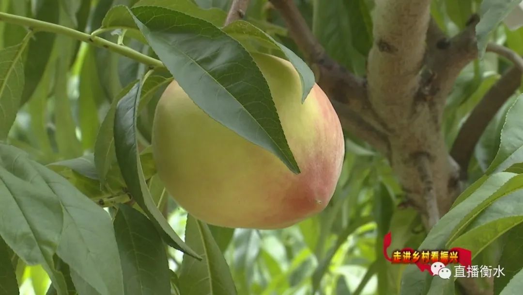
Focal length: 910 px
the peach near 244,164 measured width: 8.1 cm.
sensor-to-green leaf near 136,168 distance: 36.8 cm.
